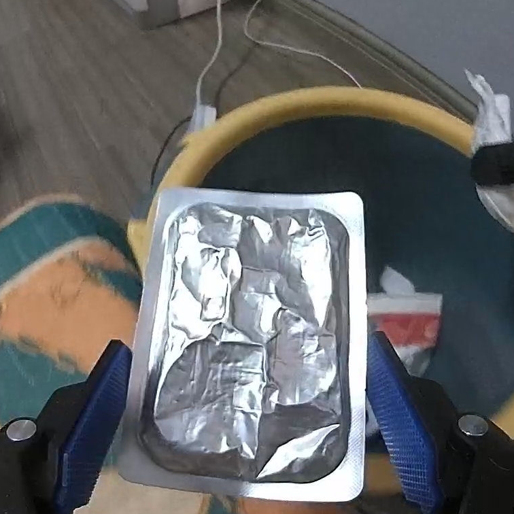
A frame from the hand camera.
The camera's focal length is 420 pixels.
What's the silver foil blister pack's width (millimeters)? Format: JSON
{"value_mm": 65}
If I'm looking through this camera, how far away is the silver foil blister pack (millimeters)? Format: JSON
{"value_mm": 106}
